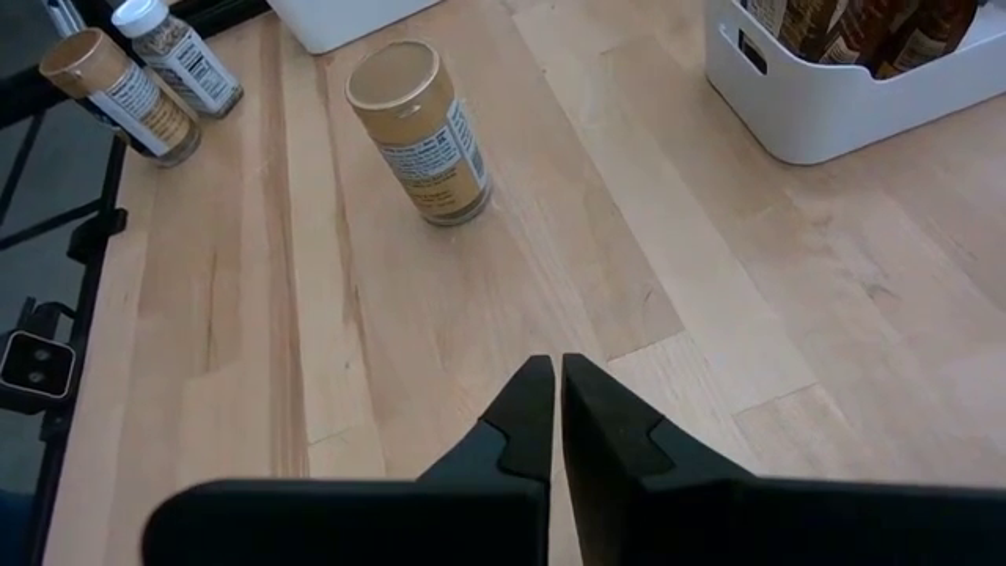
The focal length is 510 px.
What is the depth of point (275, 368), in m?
0.341
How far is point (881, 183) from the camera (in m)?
0.296
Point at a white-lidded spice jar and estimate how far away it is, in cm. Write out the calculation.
Pixel: (168, 44)
Endpoints: (159, 73), (199, 35)
Apparent span = √((199 − 159)² + (73 − 35)²) = 55 px
True span ≈ 5.0 cm
Distance from the camera = focal length × true span / apparent span = 510 × 5.0 / 55 = 46.4 cm
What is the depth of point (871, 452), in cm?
23.2
